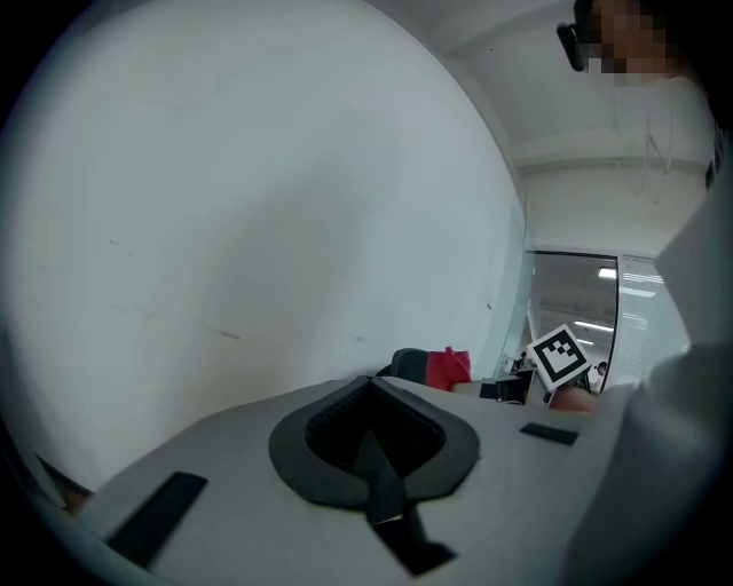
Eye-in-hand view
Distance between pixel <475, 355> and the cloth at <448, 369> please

809 mm.

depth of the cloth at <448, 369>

235 mm.

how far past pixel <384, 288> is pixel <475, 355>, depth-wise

406 mm.

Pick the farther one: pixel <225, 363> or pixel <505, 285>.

Pixel <505, 285>.

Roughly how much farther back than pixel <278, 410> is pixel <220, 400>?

181 mm.

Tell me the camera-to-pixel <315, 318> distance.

348 mm.

